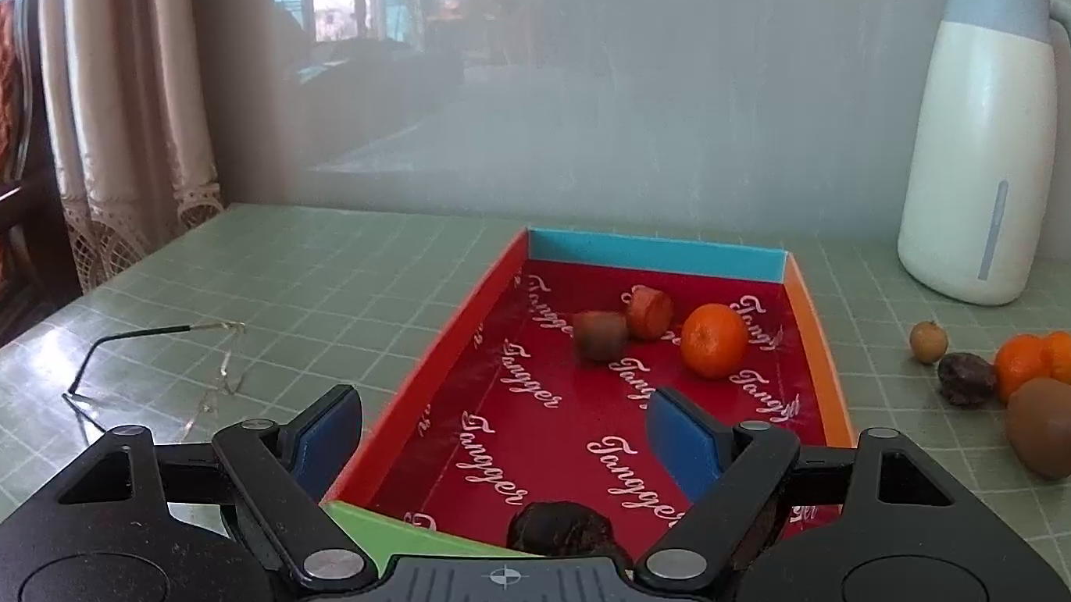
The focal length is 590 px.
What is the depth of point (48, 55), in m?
0.48
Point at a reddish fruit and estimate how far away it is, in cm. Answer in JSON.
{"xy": [649, 312], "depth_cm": 32.8}
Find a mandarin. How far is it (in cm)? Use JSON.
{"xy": [714, 341], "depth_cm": 28.7}
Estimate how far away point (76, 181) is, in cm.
53.8
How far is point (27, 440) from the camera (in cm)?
23.8
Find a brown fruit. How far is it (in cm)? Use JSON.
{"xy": [601, 336], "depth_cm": 30.8}
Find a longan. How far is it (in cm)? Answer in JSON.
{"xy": [929, 341], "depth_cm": 28.3}
